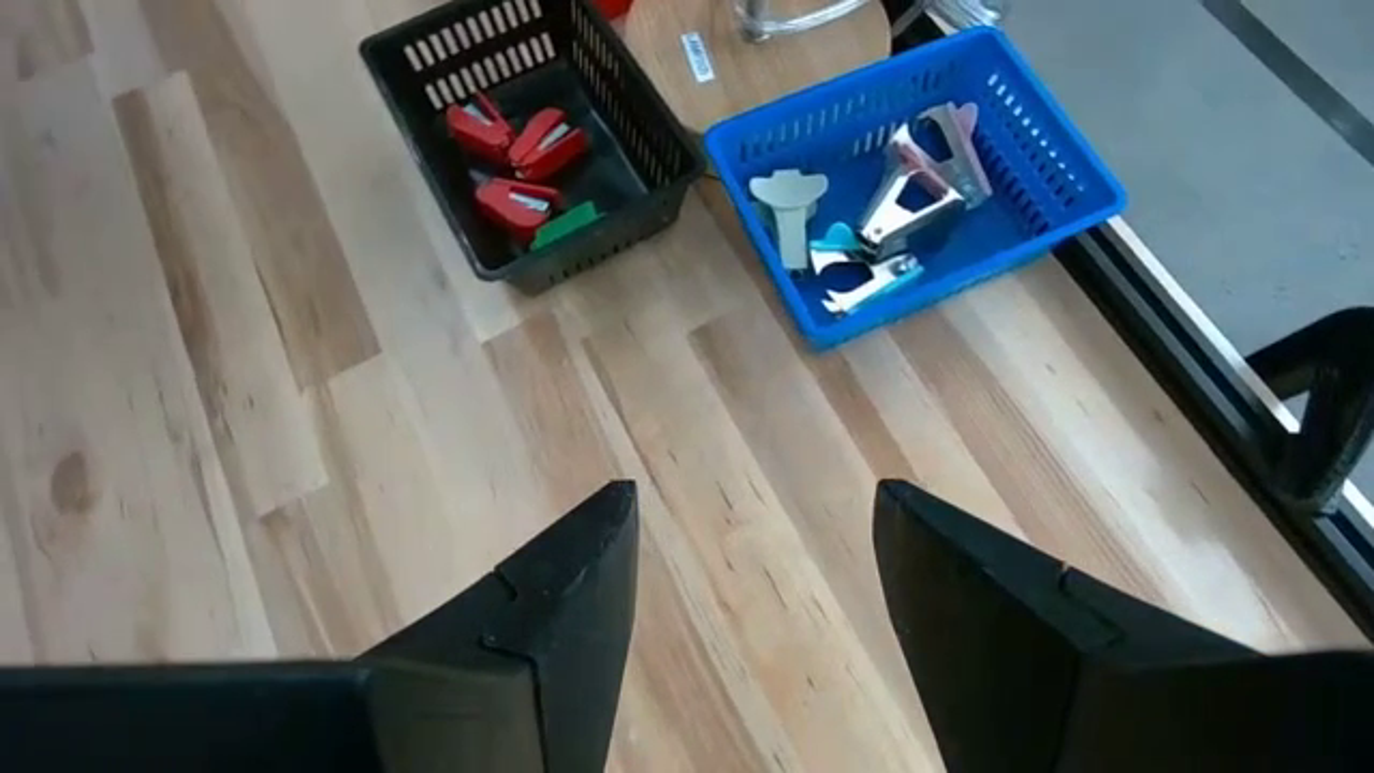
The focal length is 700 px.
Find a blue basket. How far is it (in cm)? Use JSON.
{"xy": [823, 129], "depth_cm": 33.9}
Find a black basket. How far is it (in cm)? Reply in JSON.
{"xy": [531, 52], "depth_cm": 37.8}
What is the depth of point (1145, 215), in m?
1.31
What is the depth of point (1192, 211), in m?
1.30
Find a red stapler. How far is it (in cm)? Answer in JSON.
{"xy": [550, 142], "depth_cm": 36.1}
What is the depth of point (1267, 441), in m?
0.30
